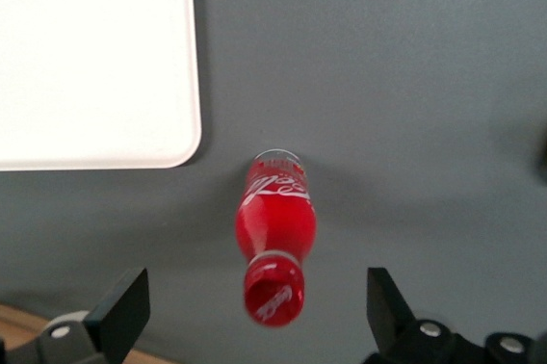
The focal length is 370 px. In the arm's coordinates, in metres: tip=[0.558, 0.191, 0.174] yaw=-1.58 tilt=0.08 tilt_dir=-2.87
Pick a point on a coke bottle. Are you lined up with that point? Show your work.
Coke bottle: at (274, 220)
Going straight down, the gripper lands at: (256, 245)
Offset right in the picture ~ 0.010 m
Offset up in the picture ~ 0.002 m
Picture right, in the arm's axes = (cos(yaw), sin(yaw)) = (cos(-1.58), sin(-1.58)) = (-0.009, -1.000)
Picture up, in the arm's axes = (-sin(yaw), cos(yaw)) = (1.000, -0.009)
Move = offset right * picture right + offset up * picture up = 0.010 * (-0.009, -1.000) + 0.002 * (1.000, -0.009) = (0.002, -0.010) m
New position = tip + move = (0.558, 0.191) + (0.002, -0.010) = (0.560, 0.181) m
Length of the move = sqrt(0.002**2 + (-0.010)**2) = 0.010 m
Lined up (within 0.02 m)? 0.010 < 0.02, so yes
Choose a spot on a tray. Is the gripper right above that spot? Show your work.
Tray: at (80, 42)
Going straight down, the gripper lands at: (256, 245)
Offset right in the picture ~ -0.149 m
Offset up in the picture ~ 0.111 m
Picture right, in the arm's axes = (cos(yaw), sin(yaw)) = (cos(-1.58), sin(-1.58)) = (-0.009, -1.000)
Picture up, in the arm's axes = (-sin(yaw), cos(yaw)) = (1.000, -0.009)
Move = offset right * picture right + offset up * picture up = -0.149 * (-0.009, -1.000) + 0.111 * (1.000, -0.009) = (0.112, 0.148) m
New position = tip + move = (0.558, 0.191) + (0.112, 0.148) = (0.670, 0.339) m
Length of the move = sqrt(0.112**2 + 0.148**2) = 0.186 m
Lined up (within 0.02 m)? 0.186 >= 0.02, so no
